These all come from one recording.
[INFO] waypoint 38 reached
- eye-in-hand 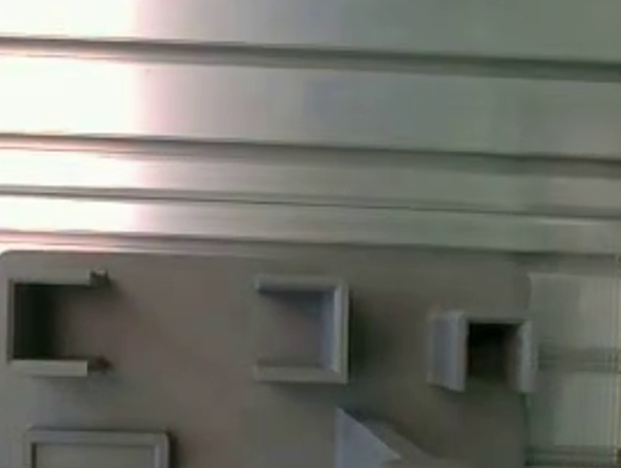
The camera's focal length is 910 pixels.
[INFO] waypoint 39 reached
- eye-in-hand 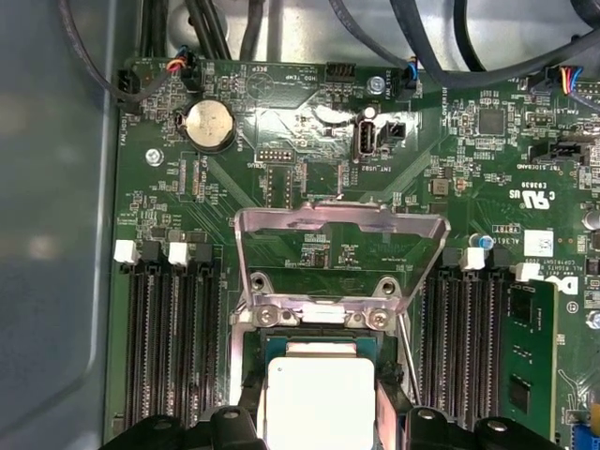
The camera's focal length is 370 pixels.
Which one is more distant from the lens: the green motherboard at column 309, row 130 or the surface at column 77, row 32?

Of the green motherboard at column 309, row 130 and the surface at column 77, row 32, the camera is farther from the green motherboard at column 309, row 130.

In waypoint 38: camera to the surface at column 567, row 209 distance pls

Along the camera's viewing axis, the surface at column 567, row 209 is 15.1 in out.

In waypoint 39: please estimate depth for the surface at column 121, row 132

The z-distance from the camera to the surface at column 121, row 132 is 6.3 in.

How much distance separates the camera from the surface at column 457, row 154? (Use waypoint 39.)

The distance from the camera to the surface at column 457, row 154 is 6.4 in.

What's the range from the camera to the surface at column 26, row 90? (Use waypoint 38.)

The range from the camera to the surface at column 26, row 90 is 14.6 in.

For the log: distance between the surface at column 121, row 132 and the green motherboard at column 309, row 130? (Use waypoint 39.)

The surface at column 121, row 132 and the green motherboard at column 309, row 130 are 3.2 in apart.

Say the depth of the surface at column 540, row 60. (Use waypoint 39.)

From the lens, the surface at column 540, row 60 is about 6.1 in away.

